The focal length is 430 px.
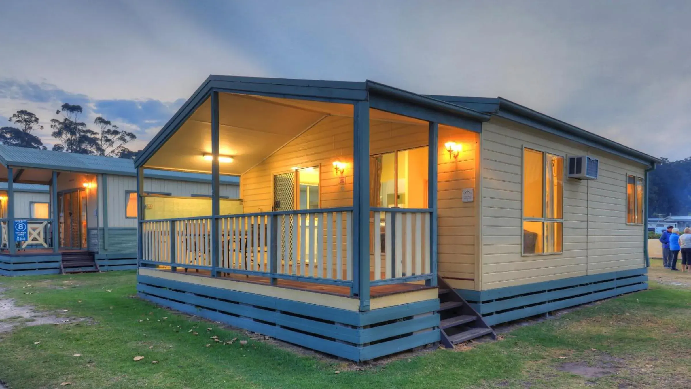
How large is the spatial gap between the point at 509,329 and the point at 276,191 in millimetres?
5016

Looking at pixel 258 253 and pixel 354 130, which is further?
pixel 258 253

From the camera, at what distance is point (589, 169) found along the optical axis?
24.6 feet

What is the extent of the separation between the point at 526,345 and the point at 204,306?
4.45 meters

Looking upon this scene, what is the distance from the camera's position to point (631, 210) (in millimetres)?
9789

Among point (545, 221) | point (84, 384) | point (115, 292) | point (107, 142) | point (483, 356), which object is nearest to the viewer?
point (84, 384)

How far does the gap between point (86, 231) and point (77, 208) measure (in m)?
1.17

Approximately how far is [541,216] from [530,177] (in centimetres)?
67

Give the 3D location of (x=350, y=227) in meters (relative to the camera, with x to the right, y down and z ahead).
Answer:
(0.06, 0.33, 4.32)

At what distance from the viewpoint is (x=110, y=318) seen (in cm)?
629

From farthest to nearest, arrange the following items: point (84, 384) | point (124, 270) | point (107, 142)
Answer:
point (107, 142) → point (124, 270) → point (84, 384)

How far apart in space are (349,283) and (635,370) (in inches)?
114

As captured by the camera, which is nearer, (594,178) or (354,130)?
(354,130)

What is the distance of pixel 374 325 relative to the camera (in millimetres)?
4336

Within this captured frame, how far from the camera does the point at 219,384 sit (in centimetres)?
365

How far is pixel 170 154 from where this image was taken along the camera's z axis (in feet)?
27.2

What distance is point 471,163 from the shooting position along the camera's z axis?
5828 millimetres

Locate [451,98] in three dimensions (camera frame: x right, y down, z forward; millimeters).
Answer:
(1440, -1304, 5844)

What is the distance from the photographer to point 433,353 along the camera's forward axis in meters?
4.56

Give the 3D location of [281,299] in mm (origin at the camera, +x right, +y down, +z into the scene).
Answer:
(-753, 1237, 5055)

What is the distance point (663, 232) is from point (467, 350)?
15307mm

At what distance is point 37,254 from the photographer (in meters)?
12.1
